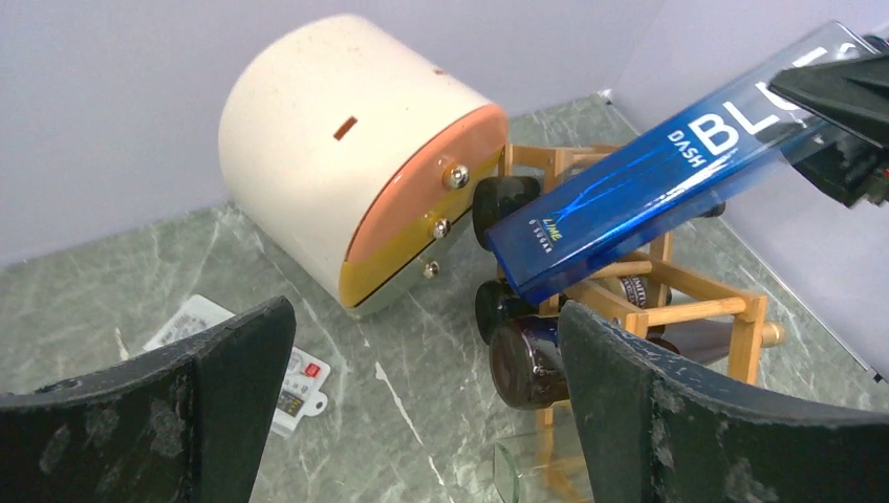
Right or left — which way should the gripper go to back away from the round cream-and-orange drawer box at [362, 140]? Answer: right
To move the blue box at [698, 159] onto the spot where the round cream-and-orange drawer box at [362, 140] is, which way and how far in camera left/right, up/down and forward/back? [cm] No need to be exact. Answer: left 23 centimetres, then up 2 centimetres, then forward 4 centimetres
